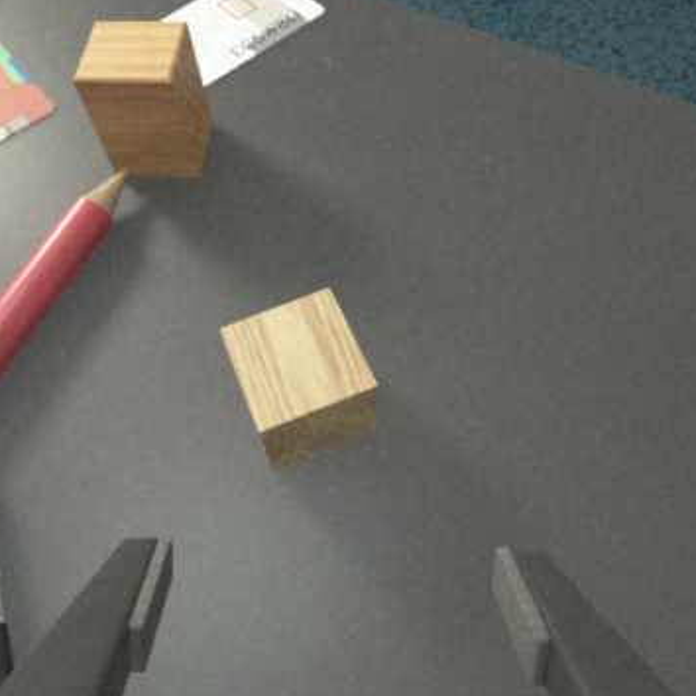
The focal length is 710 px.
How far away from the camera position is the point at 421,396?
24.3 centimetres

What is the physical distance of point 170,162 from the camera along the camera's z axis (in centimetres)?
28.3

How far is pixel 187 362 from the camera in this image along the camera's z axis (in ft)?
0.82

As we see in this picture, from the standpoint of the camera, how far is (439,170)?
28.9 cm

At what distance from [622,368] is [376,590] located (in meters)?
0.11

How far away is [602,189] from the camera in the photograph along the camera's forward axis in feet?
0.92

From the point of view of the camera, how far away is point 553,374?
24.6 centimetres

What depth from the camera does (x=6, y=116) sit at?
31.1cm

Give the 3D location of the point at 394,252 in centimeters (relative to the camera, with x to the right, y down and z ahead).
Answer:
(1.7, -3.7, 27.1)

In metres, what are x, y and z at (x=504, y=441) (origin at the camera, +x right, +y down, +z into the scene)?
(0.050, 0.030, 0.235)

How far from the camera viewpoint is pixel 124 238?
0.28m
